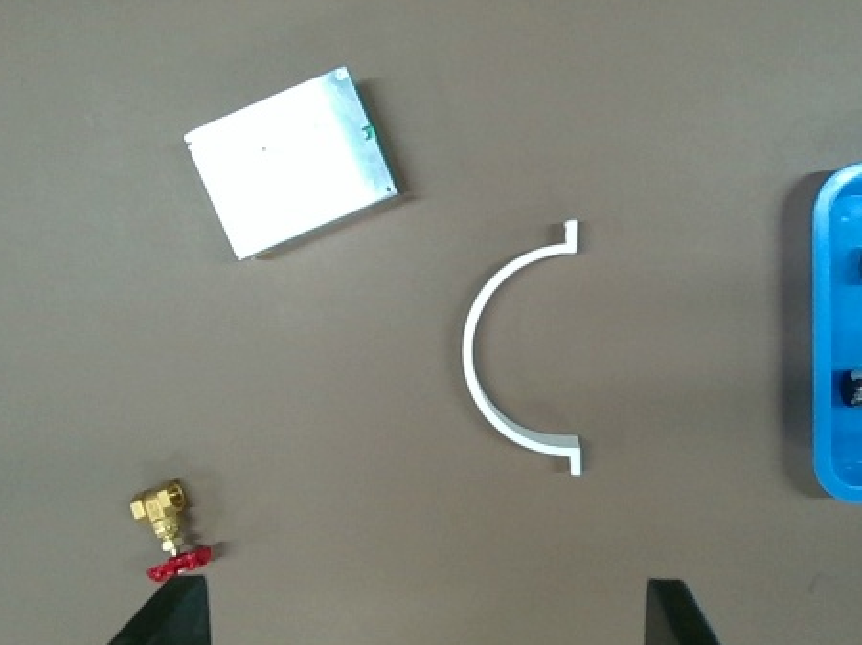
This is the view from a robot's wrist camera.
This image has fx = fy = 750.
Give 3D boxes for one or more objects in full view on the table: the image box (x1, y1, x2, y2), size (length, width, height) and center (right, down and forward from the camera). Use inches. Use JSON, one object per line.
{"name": "brass valve", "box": [130, 480, 188, 555], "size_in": [2.3, 1.5, 0.9], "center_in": [-8.7, 6.3, 24.4]}

